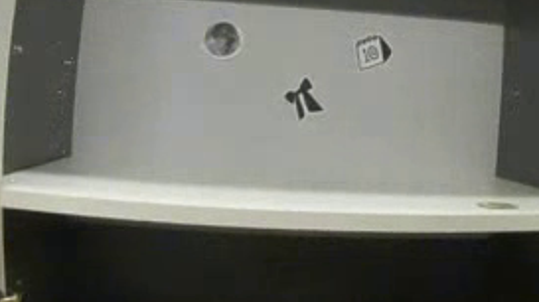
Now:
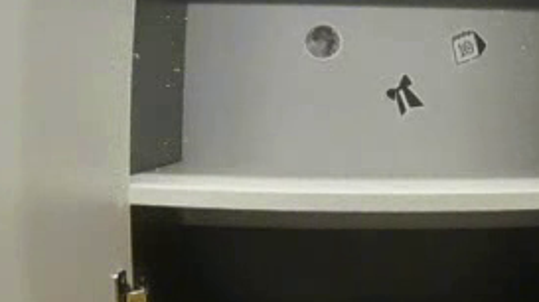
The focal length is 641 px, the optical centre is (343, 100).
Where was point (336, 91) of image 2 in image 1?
[232, 92]
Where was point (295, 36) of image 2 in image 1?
[194, 32]
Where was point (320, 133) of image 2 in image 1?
[213, 135]
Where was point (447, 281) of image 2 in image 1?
[338, 293]
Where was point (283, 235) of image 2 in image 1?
[169, 240]
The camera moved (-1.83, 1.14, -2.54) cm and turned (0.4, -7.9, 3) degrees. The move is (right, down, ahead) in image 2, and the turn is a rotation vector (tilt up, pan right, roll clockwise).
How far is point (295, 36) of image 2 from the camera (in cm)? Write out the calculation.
In image 1: (194, 32)
Lens distortion: too large to triangulate
Estimated depth ~ 71.2 cm
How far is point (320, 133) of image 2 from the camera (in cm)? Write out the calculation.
In image 1: (213, 135)
Lens distortion: too large to triangulate
Estimated depth ~ 71.9 cm
